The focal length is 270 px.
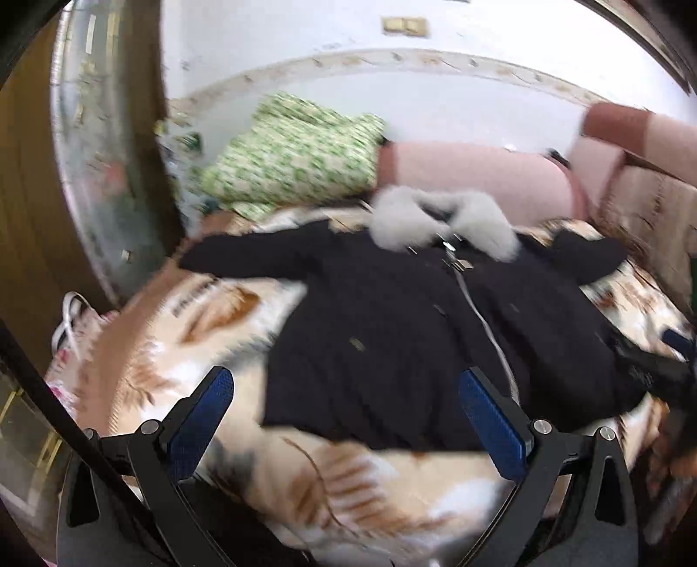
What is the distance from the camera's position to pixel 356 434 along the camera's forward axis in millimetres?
220

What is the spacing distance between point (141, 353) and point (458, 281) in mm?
562

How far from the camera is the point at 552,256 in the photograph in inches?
17.27

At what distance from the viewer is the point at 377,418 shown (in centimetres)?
21.9

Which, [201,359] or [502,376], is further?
[201,359]

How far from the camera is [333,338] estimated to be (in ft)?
1.030

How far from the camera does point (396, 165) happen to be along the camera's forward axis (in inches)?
28.54

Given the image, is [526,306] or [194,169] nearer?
[526,306]

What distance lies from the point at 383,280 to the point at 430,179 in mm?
455

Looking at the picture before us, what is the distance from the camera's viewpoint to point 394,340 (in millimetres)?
307

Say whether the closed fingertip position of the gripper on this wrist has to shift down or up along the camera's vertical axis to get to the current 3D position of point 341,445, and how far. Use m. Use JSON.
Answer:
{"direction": "down", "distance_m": 0.122}

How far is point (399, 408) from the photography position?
0.224 metres

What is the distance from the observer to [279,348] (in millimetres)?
290

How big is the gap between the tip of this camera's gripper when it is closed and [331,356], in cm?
16.1

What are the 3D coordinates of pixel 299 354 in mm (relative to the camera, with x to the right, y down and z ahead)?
(-52, 69, 284)

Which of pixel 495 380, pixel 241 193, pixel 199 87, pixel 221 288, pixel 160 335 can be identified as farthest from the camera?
pixel 199 87

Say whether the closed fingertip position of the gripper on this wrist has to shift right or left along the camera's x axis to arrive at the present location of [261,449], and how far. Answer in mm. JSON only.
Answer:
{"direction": "left", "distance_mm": 89}

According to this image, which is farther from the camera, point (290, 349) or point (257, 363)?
point (257, 363)

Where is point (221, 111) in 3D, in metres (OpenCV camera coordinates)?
(-0.536, -0.765, 0.860)

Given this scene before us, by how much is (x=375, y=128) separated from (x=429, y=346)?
74.2 cm

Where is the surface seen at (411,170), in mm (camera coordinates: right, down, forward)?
(187, -352, 714)

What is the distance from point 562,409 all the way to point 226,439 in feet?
1.211

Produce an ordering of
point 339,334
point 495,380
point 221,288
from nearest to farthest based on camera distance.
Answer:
point 495,380 < point 339,334 < point 221,288

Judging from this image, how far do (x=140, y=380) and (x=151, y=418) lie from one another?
76 millimetres

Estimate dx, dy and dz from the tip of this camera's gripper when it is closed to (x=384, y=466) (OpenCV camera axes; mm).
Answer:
(37, 137, 91)

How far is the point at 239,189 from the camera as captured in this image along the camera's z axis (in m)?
0.705

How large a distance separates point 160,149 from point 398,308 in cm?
106.7
